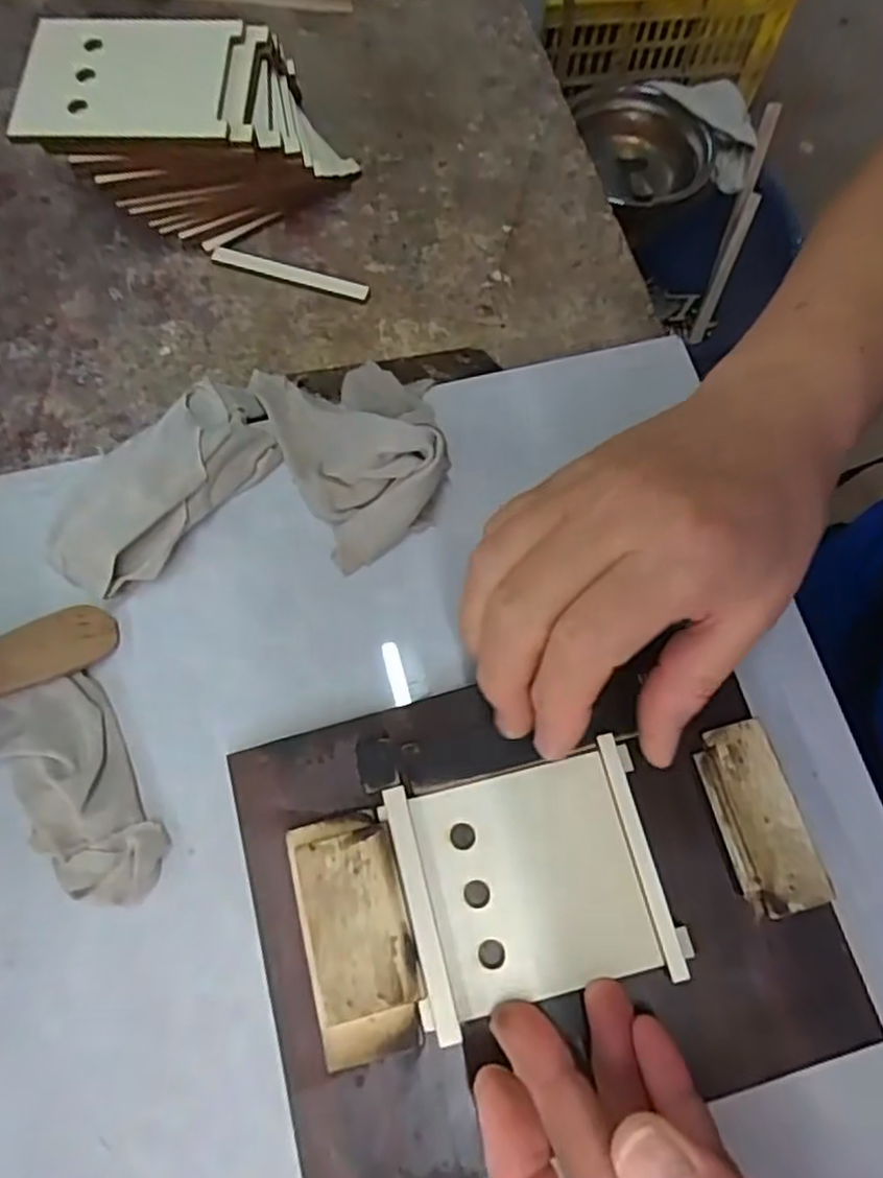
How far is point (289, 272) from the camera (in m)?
0.353
